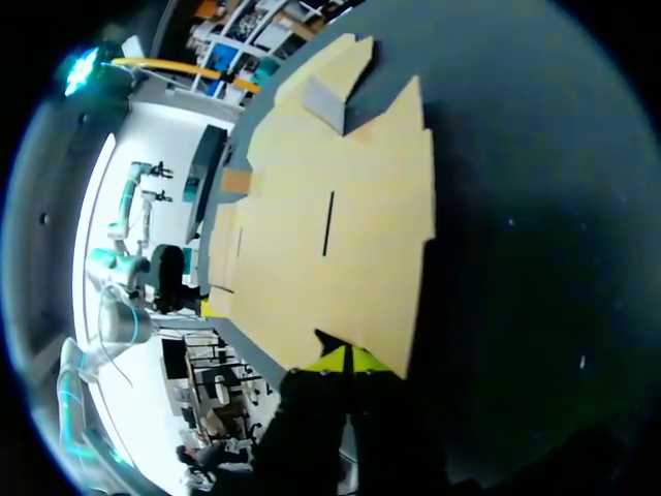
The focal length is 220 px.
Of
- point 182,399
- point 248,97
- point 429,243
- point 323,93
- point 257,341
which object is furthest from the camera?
point 248,97

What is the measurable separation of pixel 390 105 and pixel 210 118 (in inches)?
147.10

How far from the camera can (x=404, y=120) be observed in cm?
9.8

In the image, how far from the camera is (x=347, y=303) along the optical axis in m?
0.118

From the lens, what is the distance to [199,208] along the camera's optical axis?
41.52 inches

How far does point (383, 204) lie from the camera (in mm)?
108

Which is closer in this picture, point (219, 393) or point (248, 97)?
point (219, 393)

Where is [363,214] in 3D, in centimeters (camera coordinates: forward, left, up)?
(11.8, -1.0, 2.9)

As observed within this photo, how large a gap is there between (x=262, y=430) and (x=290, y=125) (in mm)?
2827

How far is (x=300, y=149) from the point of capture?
18.5 centimetres

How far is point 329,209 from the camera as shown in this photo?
14.0cm

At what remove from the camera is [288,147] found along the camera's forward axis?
20.6 cm

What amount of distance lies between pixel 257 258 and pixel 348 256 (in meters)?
0.135

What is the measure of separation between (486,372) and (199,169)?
157.6 cm

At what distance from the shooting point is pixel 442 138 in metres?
0.088

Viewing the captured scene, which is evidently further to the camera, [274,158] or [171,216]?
[171,216]

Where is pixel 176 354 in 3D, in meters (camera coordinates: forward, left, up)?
(1.291, 1.429, -0.752)

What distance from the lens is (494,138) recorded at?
69 millimetres

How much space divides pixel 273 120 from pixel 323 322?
0.309 m

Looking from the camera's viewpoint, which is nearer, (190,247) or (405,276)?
(405,276)

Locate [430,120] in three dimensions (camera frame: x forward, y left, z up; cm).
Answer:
(9.3, -4.7, 8.0)

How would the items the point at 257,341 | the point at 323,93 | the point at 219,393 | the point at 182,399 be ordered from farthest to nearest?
the point at 182,399 → the point at 219,393 → the point at 257,341 → the point at 323,93

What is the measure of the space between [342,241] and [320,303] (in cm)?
4.1
